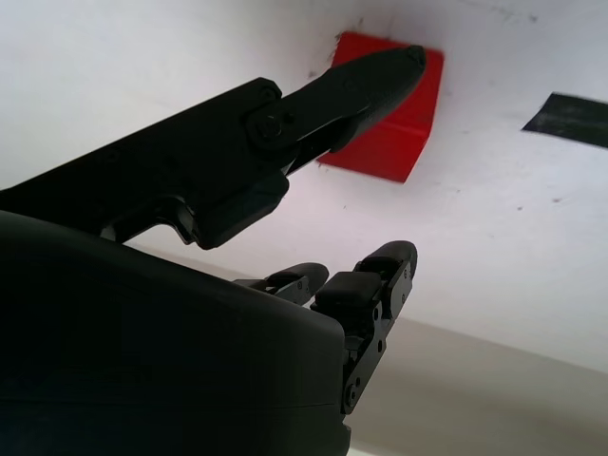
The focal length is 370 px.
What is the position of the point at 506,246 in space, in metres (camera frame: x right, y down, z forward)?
(0.179, 0.016, 0.341)

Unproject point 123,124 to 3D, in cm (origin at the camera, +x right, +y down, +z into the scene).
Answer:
(-16.6, -9.2, 32.8)

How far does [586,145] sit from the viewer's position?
0.667 feet

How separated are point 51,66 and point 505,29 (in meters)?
0.304

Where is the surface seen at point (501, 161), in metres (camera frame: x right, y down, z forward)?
(0.119, -0.042, 0.234)

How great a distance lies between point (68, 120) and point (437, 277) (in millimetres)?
449

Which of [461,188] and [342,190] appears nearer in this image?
[461,188]

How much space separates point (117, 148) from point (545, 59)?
0.587 feet

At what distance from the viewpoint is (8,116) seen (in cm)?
38.0

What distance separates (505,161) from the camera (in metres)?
0.233

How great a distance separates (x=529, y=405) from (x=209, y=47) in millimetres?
1001

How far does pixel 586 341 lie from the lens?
55.2 cm

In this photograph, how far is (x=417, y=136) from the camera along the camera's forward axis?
15.8 cm

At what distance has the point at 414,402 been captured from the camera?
846mm

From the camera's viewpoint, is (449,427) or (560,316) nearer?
(560,316)

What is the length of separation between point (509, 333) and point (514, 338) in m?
0.031

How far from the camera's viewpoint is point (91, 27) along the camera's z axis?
227mm

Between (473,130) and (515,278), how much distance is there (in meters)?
0.257

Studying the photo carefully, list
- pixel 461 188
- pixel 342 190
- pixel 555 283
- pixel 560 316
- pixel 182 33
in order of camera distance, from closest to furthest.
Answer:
pixel 182 33 → pixel 461 188 → pixel 342 190 → pixel 555 283 → pixel 560 316

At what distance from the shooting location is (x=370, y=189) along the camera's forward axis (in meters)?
0.318

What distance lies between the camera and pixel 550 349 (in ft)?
2.148

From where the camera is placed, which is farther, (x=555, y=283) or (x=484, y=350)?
(x=484, y=350)

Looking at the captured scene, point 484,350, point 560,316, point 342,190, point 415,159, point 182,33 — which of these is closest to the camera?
point 415,159
